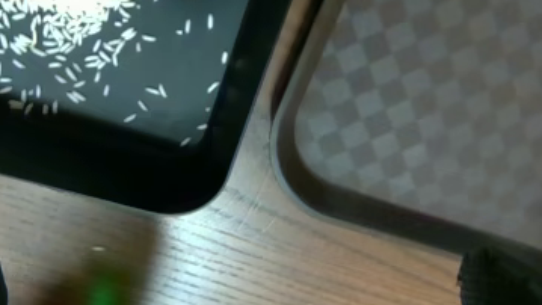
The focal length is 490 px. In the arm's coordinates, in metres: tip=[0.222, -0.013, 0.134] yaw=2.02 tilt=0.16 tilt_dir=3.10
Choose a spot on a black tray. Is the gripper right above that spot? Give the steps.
Black tray: pixel (91, 154)
Spot straight below the gripper: (206, 79)
Gap right in the picture ≈ -0.055 m
Gap up in the picture ≈ -0.034 m
Picture right, in the arm's axes = (cos(yaw), sin(yaw)) = (cos(2.02), sin(2.02)) = (-0.434, 0.901)
Picture up, in the arm's axes = (-sin(yaw), cos(yaw)) = (-0.901, -0.434)
Move = gap right × picture right + gap up × picture up = -0.055 × (-0.434, 0.901) + (-0.034) × (-0.901, -0.434) = (0.055, -0.035) m
Target = tip + move = (0.222, -0.013) + (0.055, -0.035) = (0.277, -0.048) m
Length of the move = √(0.055² + (-0.035)²) = 0.065 m
Lined up (within 0.02 m)? 0.065 ≥ 0.02, so no
